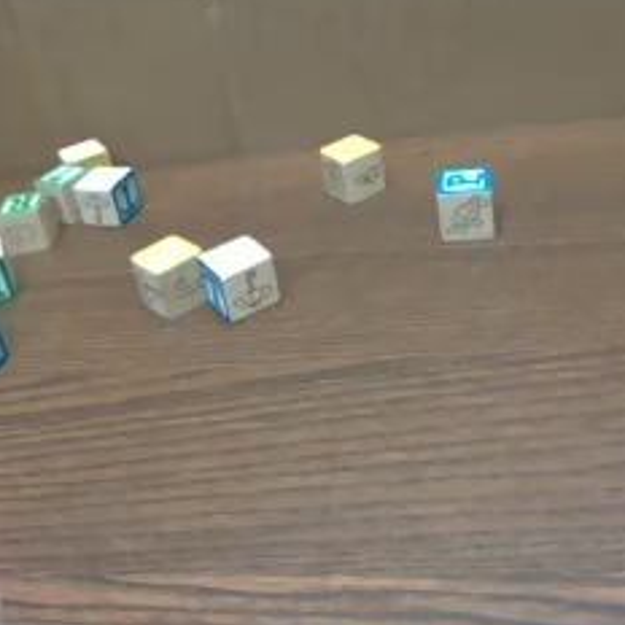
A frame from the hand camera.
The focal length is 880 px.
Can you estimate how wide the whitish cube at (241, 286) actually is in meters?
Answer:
0.038 m
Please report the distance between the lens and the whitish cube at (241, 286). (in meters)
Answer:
0.452 m
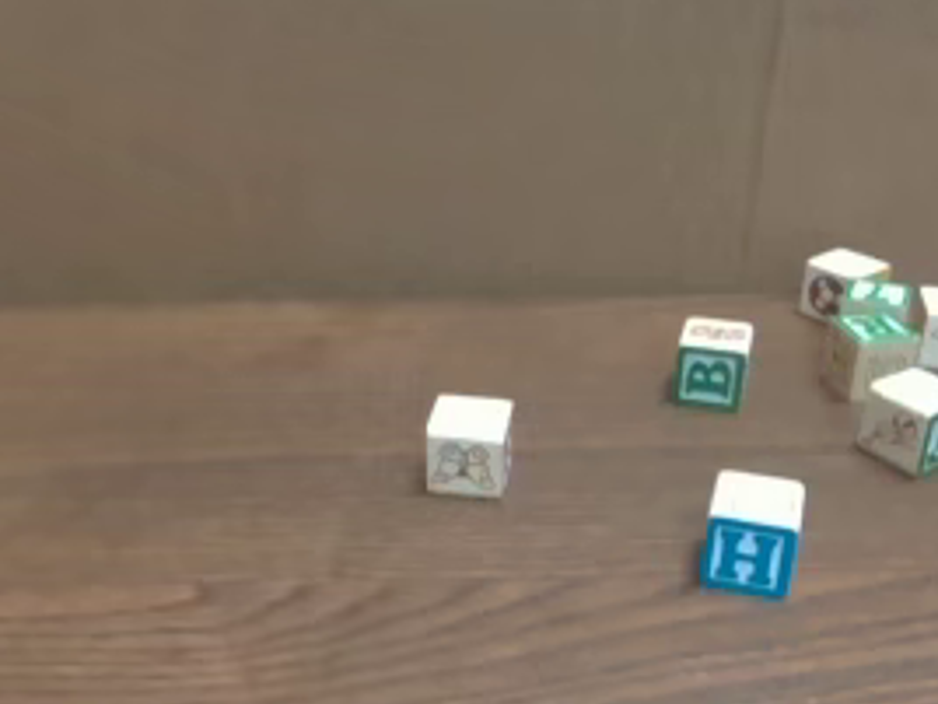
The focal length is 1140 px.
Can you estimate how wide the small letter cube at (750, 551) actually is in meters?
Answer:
0.030 m
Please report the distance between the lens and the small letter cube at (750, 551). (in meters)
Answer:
0.387 m
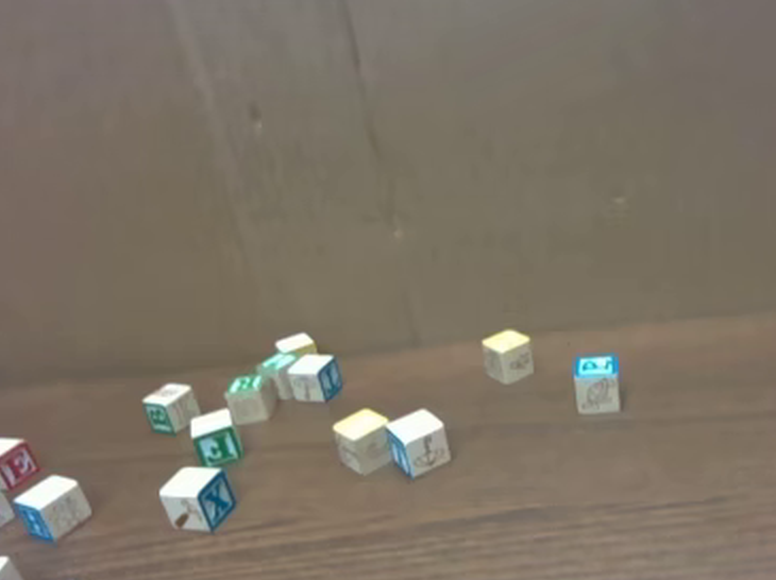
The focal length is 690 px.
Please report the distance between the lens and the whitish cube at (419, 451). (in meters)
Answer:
0.453 m
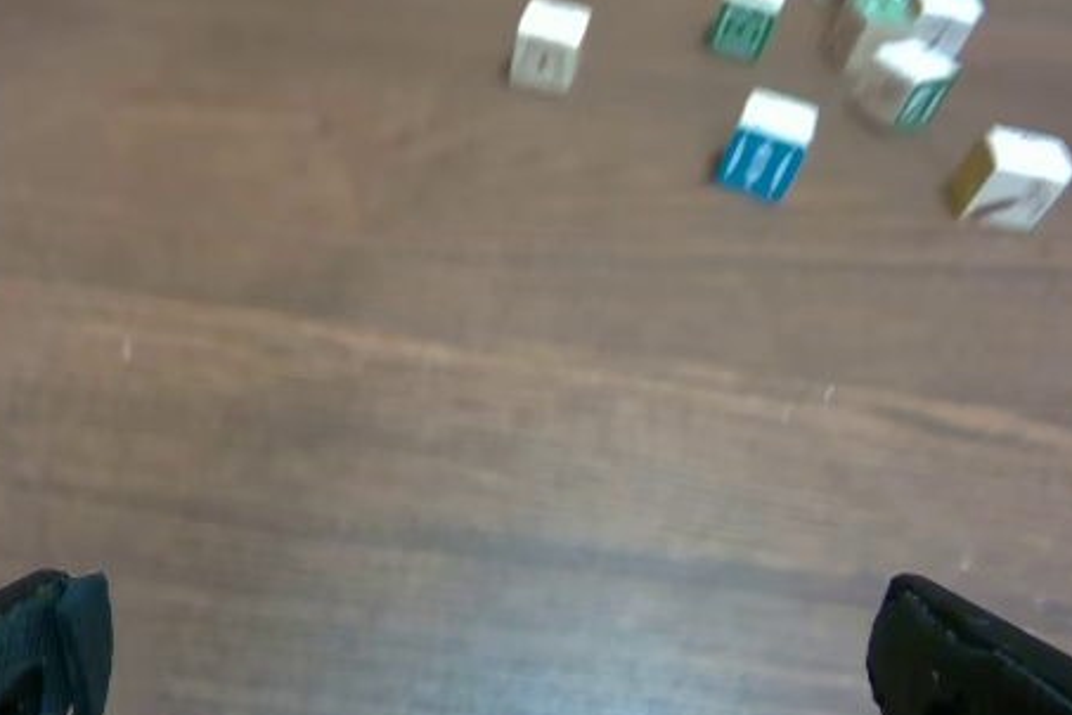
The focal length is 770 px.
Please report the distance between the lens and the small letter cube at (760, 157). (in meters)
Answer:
0.328 m
